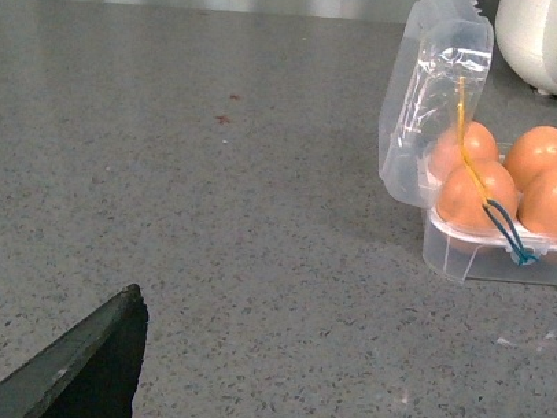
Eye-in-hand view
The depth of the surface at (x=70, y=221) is 0.342 m.
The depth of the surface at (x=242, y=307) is 0.281 m.
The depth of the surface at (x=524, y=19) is 0.493 m.
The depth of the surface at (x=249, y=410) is 0.231 m.
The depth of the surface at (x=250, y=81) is 0.537 m.
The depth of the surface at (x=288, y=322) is 0.271 m.
